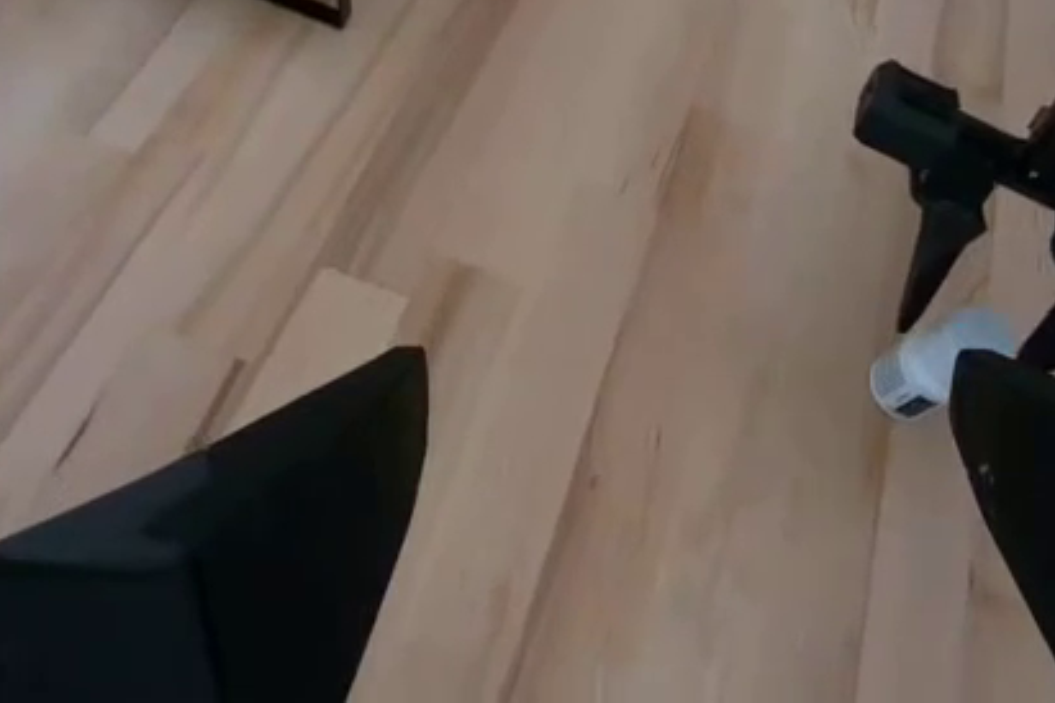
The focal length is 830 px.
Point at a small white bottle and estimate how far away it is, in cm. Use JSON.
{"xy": [912, 373], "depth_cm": 37.3}
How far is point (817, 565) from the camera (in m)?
0.360
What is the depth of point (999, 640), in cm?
36.5
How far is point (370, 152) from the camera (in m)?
0.397
